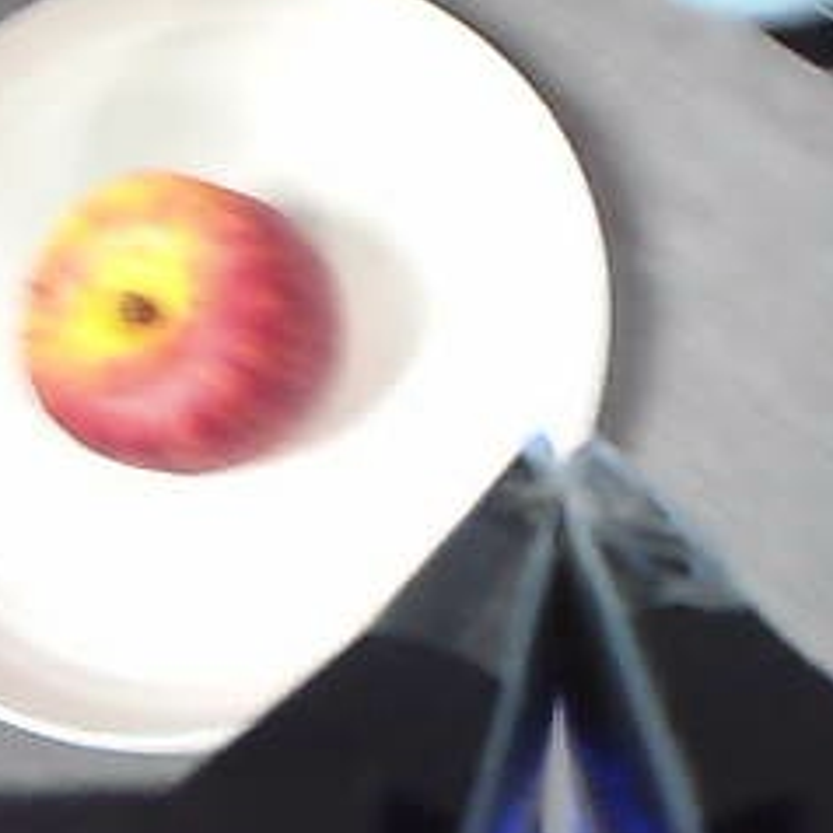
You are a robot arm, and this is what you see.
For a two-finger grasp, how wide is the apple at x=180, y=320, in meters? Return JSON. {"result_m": 0.069}
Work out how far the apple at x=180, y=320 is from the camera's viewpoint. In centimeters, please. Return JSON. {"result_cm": 34.2}
